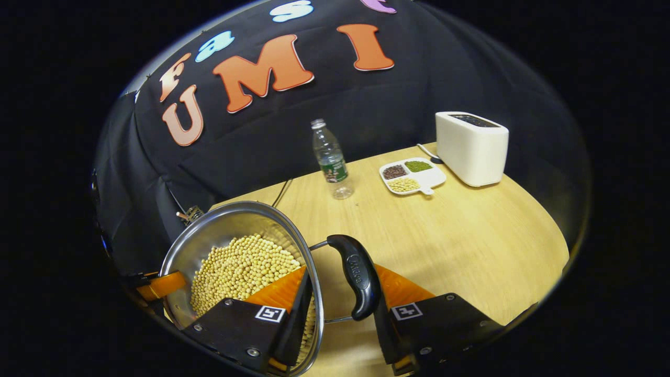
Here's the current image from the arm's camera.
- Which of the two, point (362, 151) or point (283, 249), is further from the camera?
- point (362, 151)
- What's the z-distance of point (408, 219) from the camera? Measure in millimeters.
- 307 mm
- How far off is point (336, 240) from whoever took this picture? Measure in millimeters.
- 121 mm
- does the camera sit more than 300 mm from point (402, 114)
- yes
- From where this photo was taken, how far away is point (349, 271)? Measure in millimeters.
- 96 mm
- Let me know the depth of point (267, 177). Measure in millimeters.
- 687 mm
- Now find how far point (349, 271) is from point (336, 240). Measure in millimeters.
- 31 mm
